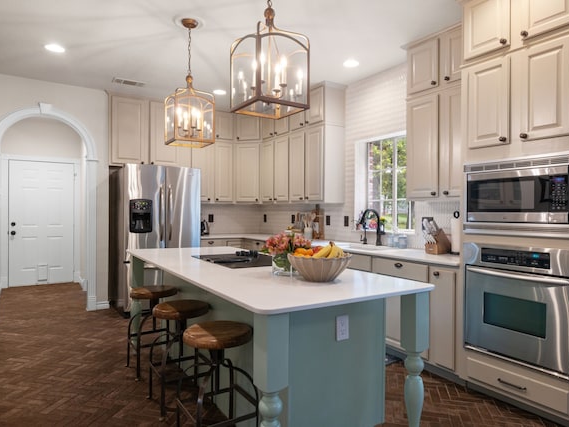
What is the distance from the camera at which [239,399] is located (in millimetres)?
2375

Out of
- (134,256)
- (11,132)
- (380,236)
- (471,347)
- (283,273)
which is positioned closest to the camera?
(283,273)

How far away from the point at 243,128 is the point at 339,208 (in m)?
2.06

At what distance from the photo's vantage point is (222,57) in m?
4.09

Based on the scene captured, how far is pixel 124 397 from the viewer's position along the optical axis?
2.82 meters

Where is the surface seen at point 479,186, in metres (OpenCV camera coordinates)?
(1.31, -0.18, 2.77)

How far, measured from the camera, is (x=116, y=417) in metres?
2.54

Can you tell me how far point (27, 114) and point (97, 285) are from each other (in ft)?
7.08

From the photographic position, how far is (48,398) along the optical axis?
2.82m

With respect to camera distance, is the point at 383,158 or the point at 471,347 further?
the point at 383,158

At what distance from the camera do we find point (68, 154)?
7.04 meters

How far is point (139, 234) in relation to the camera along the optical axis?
485 cm

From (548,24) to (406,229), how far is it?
2.28 meters

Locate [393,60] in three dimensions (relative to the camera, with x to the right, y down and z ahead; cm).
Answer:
(107, -149, 404)

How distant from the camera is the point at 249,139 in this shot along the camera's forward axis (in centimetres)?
607

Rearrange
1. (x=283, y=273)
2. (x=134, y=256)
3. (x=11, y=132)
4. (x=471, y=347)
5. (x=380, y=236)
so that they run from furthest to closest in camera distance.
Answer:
(x=11, y=132), (x=380, y=236), (x=134, y=256), (x=471, y=347), (x=283, y=273)

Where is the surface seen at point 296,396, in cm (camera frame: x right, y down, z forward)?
(6, 86, 195)

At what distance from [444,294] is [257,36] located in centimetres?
217

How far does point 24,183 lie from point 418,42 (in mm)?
6246

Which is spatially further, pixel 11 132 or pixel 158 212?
pixel 11 132

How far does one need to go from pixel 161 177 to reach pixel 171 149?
81 centimetres

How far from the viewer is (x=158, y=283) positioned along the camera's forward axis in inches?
184
